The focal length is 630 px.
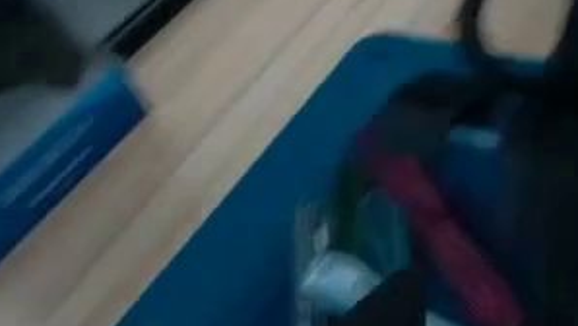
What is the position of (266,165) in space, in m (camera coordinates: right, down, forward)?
(-0.011, 0.002, 0.379)

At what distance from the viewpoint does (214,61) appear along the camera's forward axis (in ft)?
1.785

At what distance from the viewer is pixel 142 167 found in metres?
0.477

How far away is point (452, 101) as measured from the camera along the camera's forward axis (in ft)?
0.768

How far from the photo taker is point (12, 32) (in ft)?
1.438

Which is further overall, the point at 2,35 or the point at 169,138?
the point at 169,138

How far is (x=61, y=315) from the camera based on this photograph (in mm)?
405

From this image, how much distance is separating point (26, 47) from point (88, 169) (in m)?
0.092

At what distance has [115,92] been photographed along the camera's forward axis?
19.39 inches

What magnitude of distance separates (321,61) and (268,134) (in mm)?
84

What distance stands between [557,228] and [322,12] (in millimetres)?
413

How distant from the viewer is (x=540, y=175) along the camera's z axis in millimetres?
161

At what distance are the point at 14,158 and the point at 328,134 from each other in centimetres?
20.8

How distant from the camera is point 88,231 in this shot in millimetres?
447

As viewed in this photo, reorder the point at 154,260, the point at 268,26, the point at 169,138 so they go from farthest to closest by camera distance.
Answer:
1. the point at 268,26
2. the point at 169,138
3. the point at 154,260

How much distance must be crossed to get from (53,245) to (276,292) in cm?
16.7

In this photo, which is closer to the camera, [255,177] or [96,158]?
[255,177]

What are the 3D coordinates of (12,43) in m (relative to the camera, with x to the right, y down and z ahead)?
(-0.168, -0.074, 0.441)

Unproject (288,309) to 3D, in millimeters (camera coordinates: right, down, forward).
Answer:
(1, 81, 353)

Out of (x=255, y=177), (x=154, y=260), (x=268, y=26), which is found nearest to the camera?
(x=255, y=177)

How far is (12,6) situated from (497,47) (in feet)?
1.067

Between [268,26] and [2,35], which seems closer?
[2,35]

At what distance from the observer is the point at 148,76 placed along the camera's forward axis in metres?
0.553
